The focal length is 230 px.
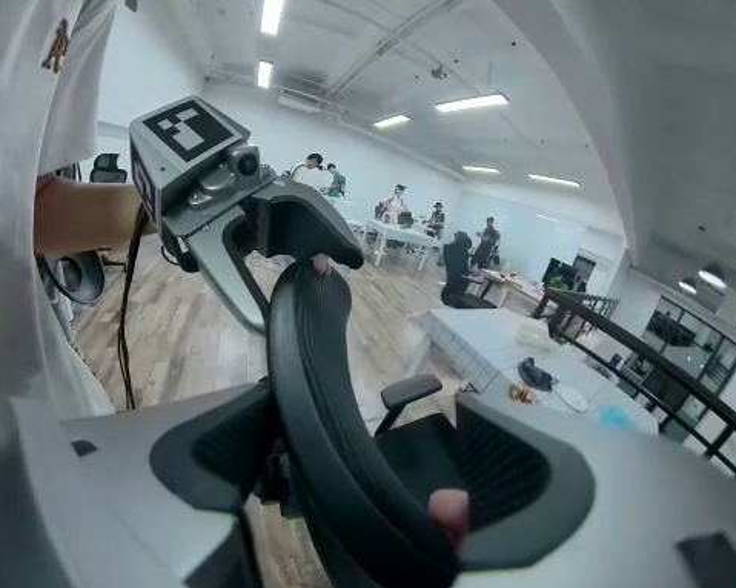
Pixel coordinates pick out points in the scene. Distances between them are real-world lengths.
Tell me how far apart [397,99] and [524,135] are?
109.29 inches

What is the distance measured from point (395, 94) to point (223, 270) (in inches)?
216.01

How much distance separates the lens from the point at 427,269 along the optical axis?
15.988 feet

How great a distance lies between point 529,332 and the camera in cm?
105.3

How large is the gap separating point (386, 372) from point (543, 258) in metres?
5.233

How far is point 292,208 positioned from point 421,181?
20.501 feet

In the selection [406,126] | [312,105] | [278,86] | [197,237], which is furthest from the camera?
[406,126]

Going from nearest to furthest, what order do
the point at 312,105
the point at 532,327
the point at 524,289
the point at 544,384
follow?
the point at 544,384
the point at 532,327
the point at 524,289
the point at 312,105

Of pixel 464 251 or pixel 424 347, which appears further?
pixel 464 251

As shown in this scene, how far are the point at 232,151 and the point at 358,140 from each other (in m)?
5.745

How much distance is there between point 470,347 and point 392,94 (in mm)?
5188

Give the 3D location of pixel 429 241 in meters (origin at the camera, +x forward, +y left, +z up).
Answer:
(4.055, -1.112, 0.936)

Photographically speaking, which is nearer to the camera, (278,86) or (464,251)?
(464,251)

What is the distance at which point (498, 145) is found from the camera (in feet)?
15.468

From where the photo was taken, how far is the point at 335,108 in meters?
4.208

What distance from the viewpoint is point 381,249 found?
3.900 m

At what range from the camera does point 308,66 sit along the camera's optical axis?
3.083 meters

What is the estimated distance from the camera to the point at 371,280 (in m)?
3.366

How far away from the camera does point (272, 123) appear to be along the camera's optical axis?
401.9 centimetres

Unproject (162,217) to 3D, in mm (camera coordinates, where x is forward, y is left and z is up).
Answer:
(125, 144, 52)

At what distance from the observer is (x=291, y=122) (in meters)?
4.129

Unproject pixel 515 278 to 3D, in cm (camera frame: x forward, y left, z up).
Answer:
(270.6, -189.5, 17.7)

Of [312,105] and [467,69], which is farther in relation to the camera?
[312,105]
